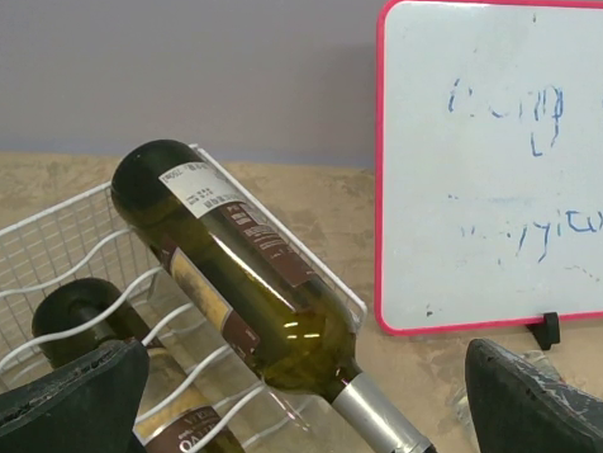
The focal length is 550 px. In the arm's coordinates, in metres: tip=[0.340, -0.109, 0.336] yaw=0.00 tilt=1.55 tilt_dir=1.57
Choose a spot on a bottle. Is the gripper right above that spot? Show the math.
Bottle: pixel (272, 306)
Going straight down, the gripper lands: below the picture
Offset right in the picture ~ -0.005 m
Offset up in the picture ~ 0.119 m
Picture right, in the arm's axes = (cos(yaw), sin(yaw)) = (cos(0.00), sin(0.00)) = (1.000, 0.000)
Picture up, in the arm's axes = (-sin(yaw), cos(yaw)) = (0.000, 1.000)
Move = offset right * picture right + offset up * picture up = -0.005 * (1.000, 0.000) + 0.119 * (0.000, 1.000) = (-0.005, 0.119) m
New position = tip + move = (0.340, -0.109) + (-0.005, 0.119) = (0.335, 0.010) m
Distance to move = sqrt((-0.005)**2 + 0.119**2) = 0.119 m
Lined up (within 0.02 m)? 0.119 >= 0.02, so no
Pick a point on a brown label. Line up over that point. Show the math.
Brown label: pixel (290, 267)
Going straight down, the gripper lands: below the picture
Offset right in the picture ~ 0.004 m
Offset up in the picture ~ 0.145 m
Picture right, in the arm's axes = (cos(yaw), sin(yaw)) = (cos(0.00), sin(0.00)) = (1.000, 0.000)
Picture up, in the arm's axes = (-sin(yaw), cos(yaw)) = (0.000, 1.000)
Move = offset right * picture right + offset up * picture up = 0.004 * (1.000, 0.000) + 0.145 * (0.000, 1.000) = (0.004, 0.145) m
New position = tip + move = (0.340, -0.109) + (0.004, 0.145) = (0.344, 0.036) m
Distance to move = sqrt(0.004**2 + 0.145**2) = 0.145 m
Lined up before moving (within 0.02 m)? 0.145 >= 0.02, so no
